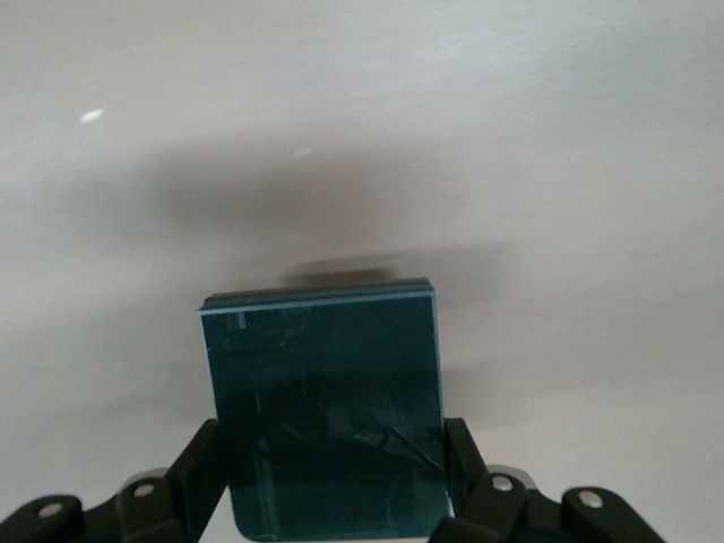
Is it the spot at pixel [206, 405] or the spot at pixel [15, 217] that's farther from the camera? spot at pixel [206, 405]
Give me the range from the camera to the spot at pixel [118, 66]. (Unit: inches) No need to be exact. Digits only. 6
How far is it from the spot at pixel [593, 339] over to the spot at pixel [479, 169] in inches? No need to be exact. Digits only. 3
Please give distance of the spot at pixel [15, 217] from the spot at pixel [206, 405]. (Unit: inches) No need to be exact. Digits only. 4
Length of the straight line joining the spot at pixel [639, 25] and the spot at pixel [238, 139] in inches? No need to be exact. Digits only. 5
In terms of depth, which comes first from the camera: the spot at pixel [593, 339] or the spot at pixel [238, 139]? spot at pixel [238, 139]
